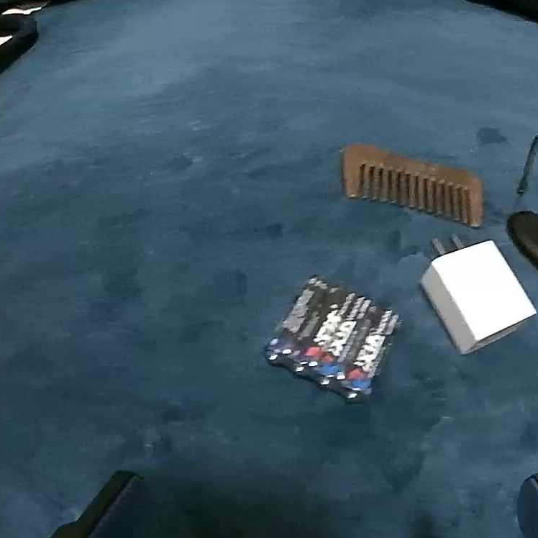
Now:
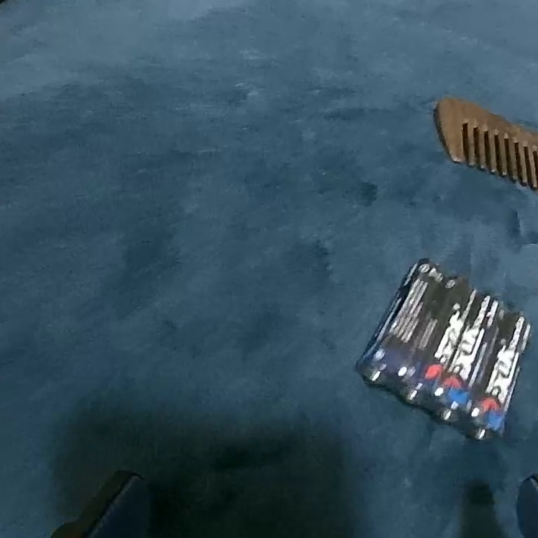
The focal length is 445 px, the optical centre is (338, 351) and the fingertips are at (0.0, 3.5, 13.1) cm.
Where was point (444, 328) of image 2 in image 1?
[322, 321]
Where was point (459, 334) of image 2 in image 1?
[336, 326]
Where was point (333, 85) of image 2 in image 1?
[256, 147]
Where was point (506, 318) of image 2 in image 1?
[378, 312]
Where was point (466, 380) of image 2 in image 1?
[337, 357]
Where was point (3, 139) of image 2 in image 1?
[7, 205]
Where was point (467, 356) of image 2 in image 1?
[340, 340]
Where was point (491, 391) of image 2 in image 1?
[358, 364]
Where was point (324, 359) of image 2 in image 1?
[239, 348]
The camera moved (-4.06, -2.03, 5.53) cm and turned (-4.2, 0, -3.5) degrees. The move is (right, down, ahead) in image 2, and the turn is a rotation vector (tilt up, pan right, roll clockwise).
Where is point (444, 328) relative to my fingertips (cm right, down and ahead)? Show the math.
Match in image 1: (322, 321)
Lens distortion: small
Without the rotation = (322, 321) rotated by (4.2, 0, 3.5) degrees = (325, 287)
Disparity in x = 325 − 444 = -119 px
Pixels from centre = 325 − 338 = -13 px
Depth = (focal length × move right − pixels from centre × move ahead) / disparity = (445 × (-4.06) − (-13) × 5.53) / (-119) = (-1806.7 − (-71.89)) / (-119) = -1734.81 / (-119) = 14.6 cm
Right of the camera = (x − centre x) × depth / focal length = (444 − 338) × 14.6 / 445 = 3.5 cm
Down from the camera = (y − centre y) × depth / focal length = (328 − 351) × 14.6 / 445 = -0.8 cm
From the fingertips = (right, down, depth) − fingertips = (3.5, -0.8, 14.6) − (0.0, 3.5, 13.1) = (3.5, -4.3, 1.5) cm
If I closed now, would that point be between the fingertips? no
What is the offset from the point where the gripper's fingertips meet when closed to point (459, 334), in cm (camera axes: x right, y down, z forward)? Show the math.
Match in image 1: (336, 326)
Lens distortion: small
Without the rotation = (336, 326) rotated by (4.2, 0, 3.5) degrees = (339, 293)
Disparity in x = 339 − 459 = -120 px
Pixels from centre = 339 − 338 = 1 px
Depth = (focal length × move right − pixels from centre × move ahead) / disparity = (445 × (-4.06) − 1 × 5.53) / (-120) = (-1806.7 − 5.53) / (-120) = -1812.23 / (-120) = 15.1 cm
Right of the camera = (x − centre x) × depth / focal length = (459 − 338) × 15.1 / 445 = 4.1 cm
Down from the camera = (y − centre y) × depth / focal length = (334 − 351) × 15.1 / 445 = -0.6 cm
From the fingertips = (right, down, depth) − fingertips = (4.1, -0.6, 15.1) − (0.0, 3.5, 13.1) = (4.1, -4.1, 2.0) cm
If I closed now, would that point be between the fingertips? no
